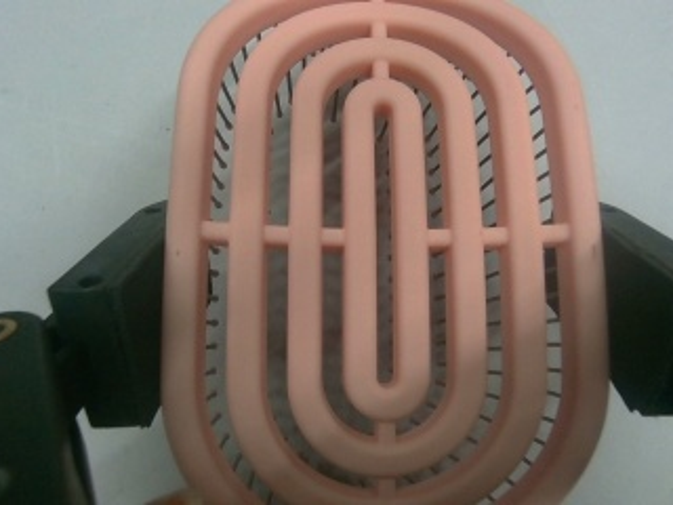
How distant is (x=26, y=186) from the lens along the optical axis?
0.385 feet

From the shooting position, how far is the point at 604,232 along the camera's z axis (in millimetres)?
75

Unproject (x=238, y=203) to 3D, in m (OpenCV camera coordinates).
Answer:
(-0.015, -0.008, 0.072)

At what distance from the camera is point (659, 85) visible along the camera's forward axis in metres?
0.118

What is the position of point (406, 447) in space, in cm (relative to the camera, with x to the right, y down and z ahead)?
(1.1, 3.1, 7.1)

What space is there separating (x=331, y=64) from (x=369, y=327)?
0.046 metres

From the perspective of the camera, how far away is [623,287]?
7.1 cm

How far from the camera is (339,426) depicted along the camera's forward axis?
0.235ft

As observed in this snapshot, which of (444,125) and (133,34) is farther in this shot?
(133,34)

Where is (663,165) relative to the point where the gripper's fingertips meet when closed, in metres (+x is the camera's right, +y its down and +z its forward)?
(0.076, -0.018, 0.007)

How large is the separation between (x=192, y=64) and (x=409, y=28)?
0.128 ft

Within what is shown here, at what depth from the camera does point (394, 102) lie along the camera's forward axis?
0.078 m

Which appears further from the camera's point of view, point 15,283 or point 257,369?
point 15,283

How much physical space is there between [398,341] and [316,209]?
0.025 metres

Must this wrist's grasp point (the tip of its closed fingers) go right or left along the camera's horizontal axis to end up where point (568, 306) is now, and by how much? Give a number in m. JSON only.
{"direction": "right", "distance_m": 0.029}

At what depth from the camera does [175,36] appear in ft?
0.405

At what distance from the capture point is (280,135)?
0.109 meters

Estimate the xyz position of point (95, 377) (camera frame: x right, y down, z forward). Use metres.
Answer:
(-0.035, 0.018, 0.067)

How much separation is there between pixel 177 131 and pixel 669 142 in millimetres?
120

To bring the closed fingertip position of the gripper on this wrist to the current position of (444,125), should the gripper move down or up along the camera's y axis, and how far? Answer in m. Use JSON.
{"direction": "up", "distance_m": 0.017}

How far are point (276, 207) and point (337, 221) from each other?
0.015 metres

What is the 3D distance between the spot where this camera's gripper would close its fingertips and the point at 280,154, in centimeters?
2.9

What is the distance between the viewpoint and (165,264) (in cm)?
7.3

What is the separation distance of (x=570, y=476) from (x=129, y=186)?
113 millimetres

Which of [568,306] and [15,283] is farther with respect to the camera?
[15,283]
